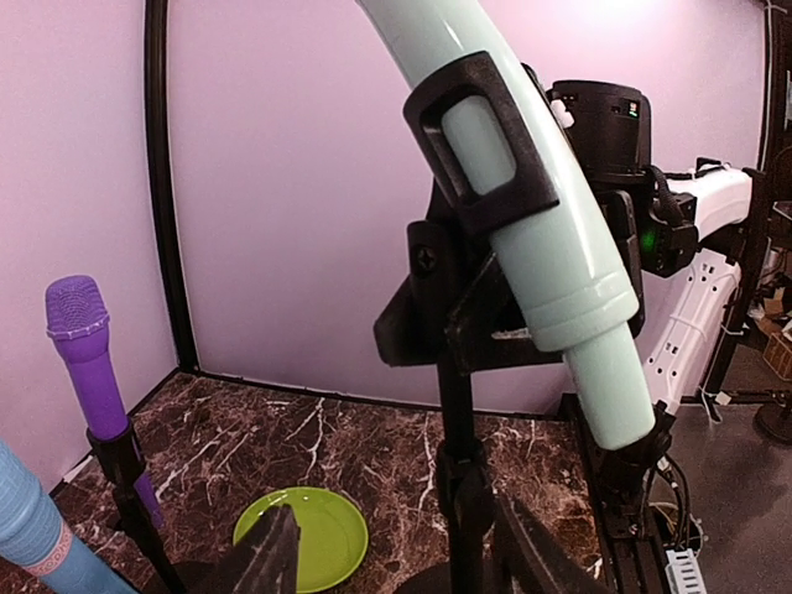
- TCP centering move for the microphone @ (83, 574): left 15.2 centimeters, then down 9.6 centimeters
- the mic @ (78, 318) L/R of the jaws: left
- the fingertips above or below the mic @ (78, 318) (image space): below
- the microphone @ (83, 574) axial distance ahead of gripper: 1.0 centimeters
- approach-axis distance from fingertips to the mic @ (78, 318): 14.2 centimeters
